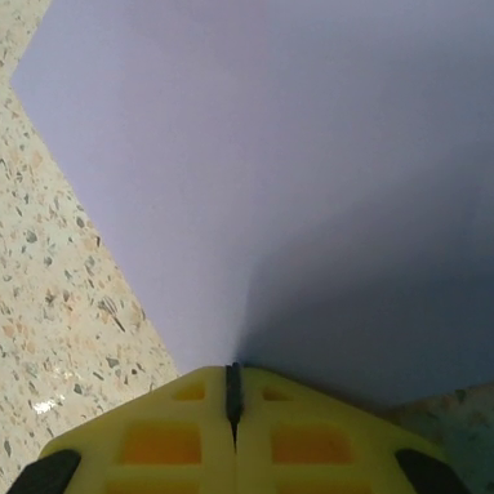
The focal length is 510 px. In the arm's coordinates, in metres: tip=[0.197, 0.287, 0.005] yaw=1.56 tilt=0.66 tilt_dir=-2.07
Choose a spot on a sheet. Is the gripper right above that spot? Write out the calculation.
Sheet: pixel (357, 127)
Spot straight below the gripper: (245, 390)
Gap right in the picture ≈ 0.021 m
Gap up in the picture ≈ 0.049 m
Picture right, in the arm's axes = (cos(yaw), sin(yaw)) = (cos(1.56), sin(1.56)) = (0.011, 1.000)
Picture up, in the arm's axes = (-sin(yaw), cos(yaw)) = (-1.000, 0.011)
Move = gap right × picture right + gap up × picture up = 0.021 × (0.011, 1.000) + 0.049 × (-1.000, 0.011) = (-0.049, 0.022) m
Target = tip + move = (0.197, 0.287) + (-0.049, 0.022) = (0.148, 0.309) m
Distance to move = √((-0.049)² + 0.022²) = 0.054 m
Lined up (within 0.02 m)? 0.054 ≥ 0.02, so no
